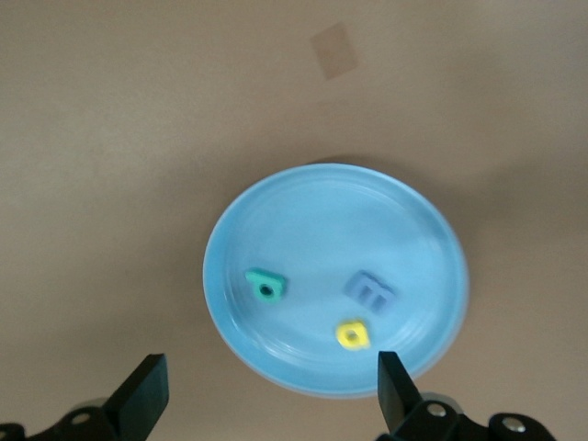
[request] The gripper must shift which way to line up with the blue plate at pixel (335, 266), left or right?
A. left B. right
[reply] B.
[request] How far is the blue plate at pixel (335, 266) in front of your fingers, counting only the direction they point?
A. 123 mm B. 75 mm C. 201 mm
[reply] A.
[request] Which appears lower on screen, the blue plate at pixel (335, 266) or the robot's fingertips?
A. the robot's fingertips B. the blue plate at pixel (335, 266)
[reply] A.
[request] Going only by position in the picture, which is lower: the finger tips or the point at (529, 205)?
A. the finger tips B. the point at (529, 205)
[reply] A.
